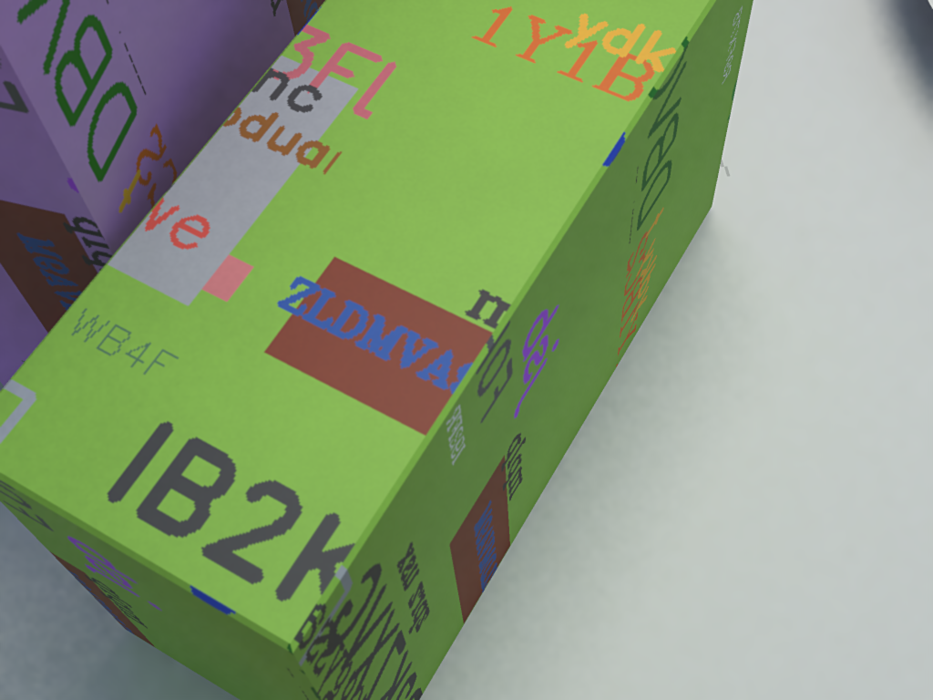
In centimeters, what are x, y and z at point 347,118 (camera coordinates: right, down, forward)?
(-2.0, -3.9, 21.3)

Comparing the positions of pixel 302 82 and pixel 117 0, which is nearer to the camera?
pixel 117 0

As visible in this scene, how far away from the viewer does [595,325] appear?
0.251 m

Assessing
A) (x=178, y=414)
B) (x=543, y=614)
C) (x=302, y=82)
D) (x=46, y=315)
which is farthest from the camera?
(x=543, y=614)

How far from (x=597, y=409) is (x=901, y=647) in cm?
8.0

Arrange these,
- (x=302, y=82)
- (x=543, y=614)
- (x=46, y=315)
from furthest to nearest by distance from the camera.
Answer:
(x=543, y=614), (x=46, y=315), (x=302, y=82)

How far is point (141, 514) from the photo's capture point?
180 mm

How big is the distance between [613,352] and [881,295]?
68 millimetres

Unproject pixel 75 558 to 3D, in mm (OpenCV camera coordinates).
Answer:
(-66, 35, 213)

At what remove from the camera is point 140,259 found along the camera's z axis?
20.2 cm

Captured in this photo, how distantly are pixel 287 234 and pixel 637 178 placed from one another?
6.6 centimetres

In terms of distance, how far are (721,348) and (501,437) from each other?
0.089 m

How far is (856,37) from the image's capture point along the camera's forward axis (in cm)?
33.6

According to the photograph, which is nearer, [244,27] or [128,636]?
[244,27]

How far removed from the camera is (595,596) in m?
0.266

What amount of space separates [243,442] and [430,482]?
2.9cm

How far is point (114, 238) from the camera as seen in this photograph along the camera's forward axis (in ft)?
0.679

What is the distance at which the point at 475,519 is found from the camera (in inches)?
9.10

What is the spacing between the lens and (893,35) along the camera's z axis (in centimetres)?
33.5

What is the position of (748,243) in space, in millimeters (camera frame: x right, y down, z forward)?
(68, -26, 306)

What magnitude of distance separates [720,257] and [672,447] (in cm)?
5.2

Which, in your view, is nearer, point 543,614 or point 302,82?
point 302,82

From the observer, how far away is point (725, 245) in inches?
12.06
